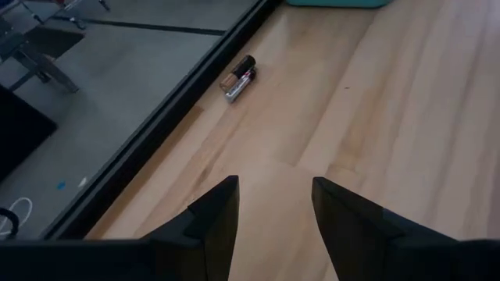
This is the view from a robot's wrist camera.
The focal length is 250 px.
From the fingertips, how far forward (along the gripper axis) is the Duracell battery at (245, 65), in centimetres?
17.8 centimetres
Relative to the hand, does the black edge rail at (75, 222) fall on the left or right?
Left
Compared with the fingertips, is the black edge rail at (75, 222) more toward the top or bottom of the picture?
Bottom
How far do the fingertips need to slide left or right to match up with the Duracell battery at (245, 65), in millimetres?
Left 17 millimetres
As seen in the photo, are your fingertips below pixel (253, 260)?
No
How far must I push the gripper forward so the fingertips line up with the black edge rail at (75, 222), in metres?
0.070 metres
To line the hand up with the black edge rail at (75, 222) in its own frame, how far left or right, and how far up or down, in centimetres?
Left 15.2 centimetres and down 7.3 centimetres
